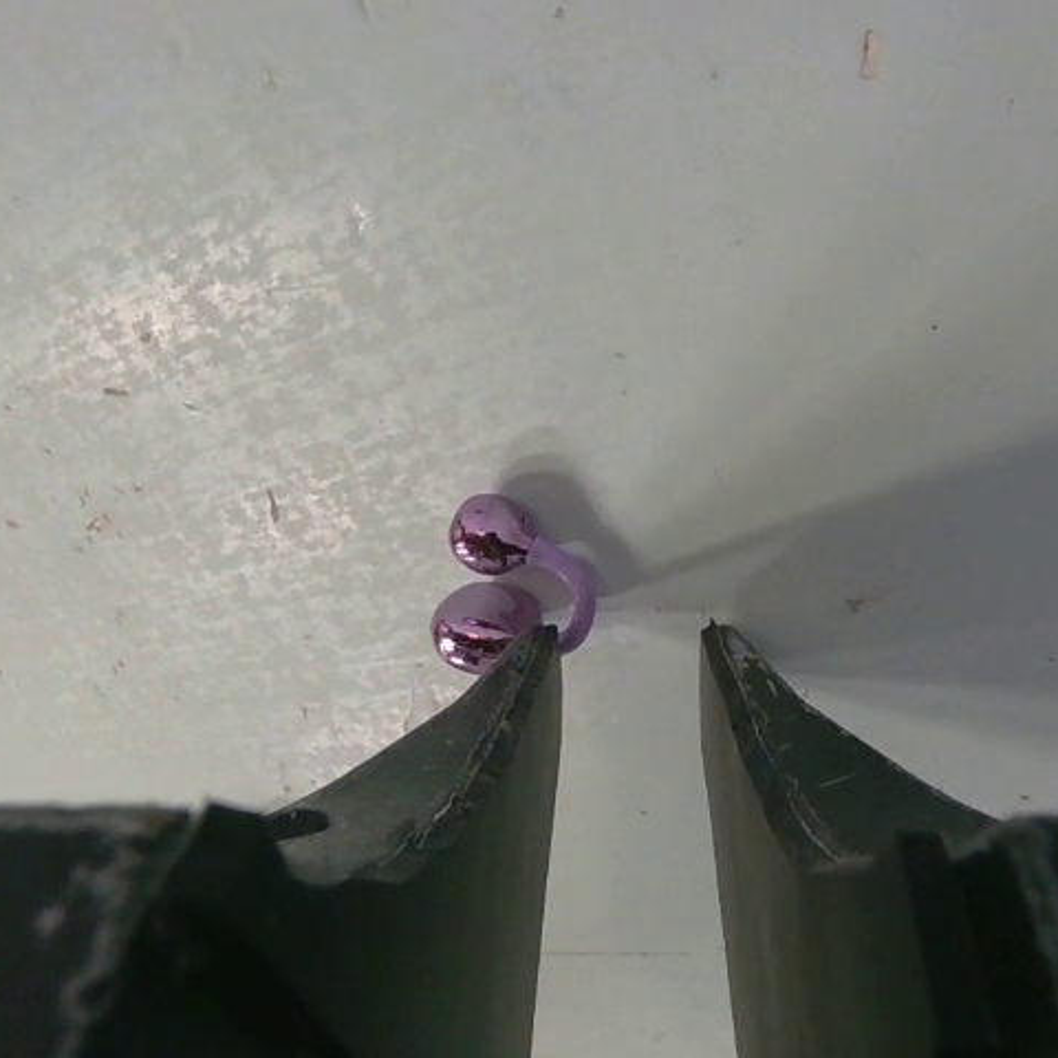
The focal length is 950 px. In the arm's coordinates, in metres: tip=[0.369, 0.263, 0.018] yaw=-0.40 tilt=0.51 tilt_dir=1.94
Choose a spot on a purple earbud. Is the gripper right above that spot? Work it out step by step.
Purple earbud: at (486, 616)
Spot straight below the gripper: (645, 619)
Gap right in the picture ~ -0.026 m
Gap up in the picture ~ -0.002 m
Picture right, in the arm's axes = (cos(yaw), sin(yaw)) = (cos(-0.40), sin(-0.40)) = (0.921, -0.389)
Picture up, in the arm's axes = (-sin(yaw), cos(yaw)) = (0.389, 0.921)
Move = gap right * picture right + gap up * picture up = -0.026 * (0.921, -0.389) + (-0.002) * (0.389, 0.921) = (-0.025, 0.008) m
Target = tip + move = (0.369, 0.263) + (-0.025, 0.008) = (0.344, 0.271) m
Length of the move = sqrt((-0.025)**2 + 0.008**2) = 0.026 m
Lined up (within 0.02 m)? 0.026 >= 0.02, so no
